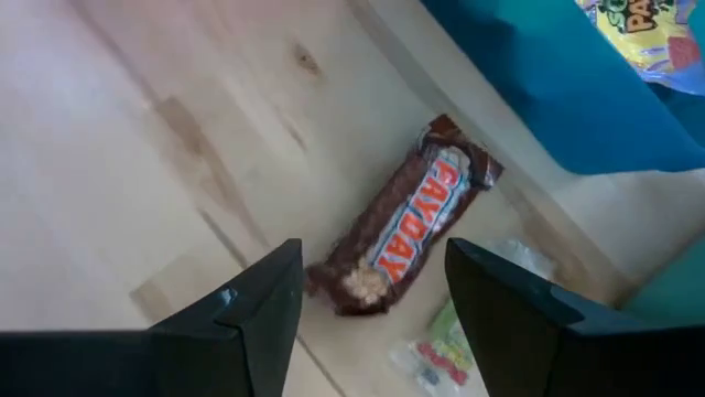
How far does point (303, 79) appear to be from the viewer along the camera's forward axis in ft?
0.58

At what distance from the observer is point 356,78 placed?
0.18 meters

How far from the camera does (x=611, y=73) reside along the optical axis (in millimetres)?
128

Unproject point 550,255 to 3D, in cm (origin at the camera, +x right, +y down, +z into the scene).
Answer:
(9.9, 2.9, 17.8)

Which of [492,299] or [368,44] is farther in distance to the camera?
[368,44]

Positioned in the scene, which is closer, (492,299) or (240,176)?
(492,299)

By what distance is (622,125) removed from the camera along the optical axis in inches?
5.43

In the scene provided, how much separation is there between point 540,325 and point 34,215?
0.628ft

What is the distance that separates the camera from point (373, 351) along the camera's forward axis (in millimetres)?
161

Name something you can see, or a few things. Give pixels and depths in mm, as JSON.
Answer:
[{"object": "PayDay bar", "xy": [402, 234], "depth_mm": 148}]

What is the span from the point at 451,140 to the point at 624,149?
69mm

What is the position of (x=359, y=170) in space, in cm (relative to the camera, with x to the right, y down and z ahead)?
(0.4, -1.3, 17.4)

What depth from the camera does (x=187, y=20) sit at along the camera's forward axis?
0.576 ft

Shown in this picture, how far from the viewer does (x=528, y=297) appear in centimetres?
7.1

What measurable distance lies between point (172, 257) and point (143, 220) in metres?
0.02

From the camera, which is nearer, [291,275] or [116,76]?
[291,275]

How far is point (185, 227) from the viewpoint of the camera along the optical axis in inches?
6.28

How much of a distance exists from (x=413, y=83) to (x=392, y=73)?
0.47 inches
